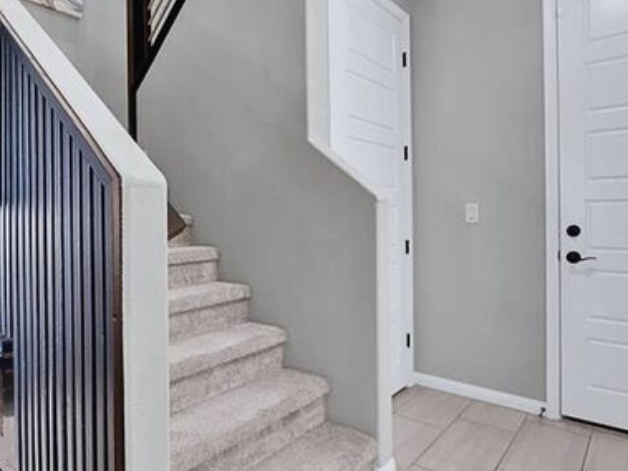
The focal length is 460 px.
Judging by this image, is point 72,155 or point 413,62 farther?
point 413,62

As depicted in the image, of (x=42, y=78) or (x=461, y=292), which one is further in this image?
(x=461, y=292)

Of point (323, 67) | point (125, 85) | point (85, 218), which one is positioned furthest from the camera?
point (125, 85)

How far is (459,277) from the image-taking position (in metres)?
3.03

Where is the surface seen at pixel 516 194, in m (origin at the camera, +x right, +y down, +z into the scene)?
(1.18, -0.25, 2.81)

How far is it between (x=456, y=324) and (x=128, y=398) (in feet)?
8.17

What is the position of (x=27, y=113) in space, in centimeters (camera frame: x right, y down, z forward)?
(-82, -35, 125)

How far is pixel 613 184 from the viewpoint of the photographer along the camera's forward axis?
8.25ft

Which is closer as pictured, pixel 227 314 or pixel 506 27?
pixel 227 314

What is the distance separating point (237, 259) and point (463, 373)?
1631mm

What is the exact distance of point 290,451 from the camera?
1890 millimetres

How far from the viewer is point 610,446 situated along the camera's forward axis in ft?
7.93

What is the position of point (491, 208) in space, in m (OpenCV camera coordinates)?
(1.07, -0.17, 2.90)

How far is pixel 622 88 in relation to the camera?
2473 millimetres

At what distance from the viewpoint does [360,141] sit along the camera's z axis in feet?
8.87

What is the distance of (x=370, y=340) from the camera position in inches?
79.7

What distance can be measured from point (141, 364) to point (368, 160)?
2.10 meters

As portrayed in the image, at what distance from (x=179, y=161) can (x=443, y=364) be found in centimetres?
213

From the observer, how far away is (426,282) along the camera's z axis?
3.17 m

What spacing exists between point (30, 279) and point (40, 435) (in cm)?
43

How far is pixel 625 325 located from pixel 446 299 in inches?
37.0

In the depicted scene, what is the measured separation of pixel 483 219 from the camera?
2.93 metres

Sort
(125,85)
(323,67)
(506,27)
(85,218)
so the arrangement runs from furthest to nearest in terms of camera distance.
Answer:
(125,85) → (506,27) → (323,67) → (85,218)
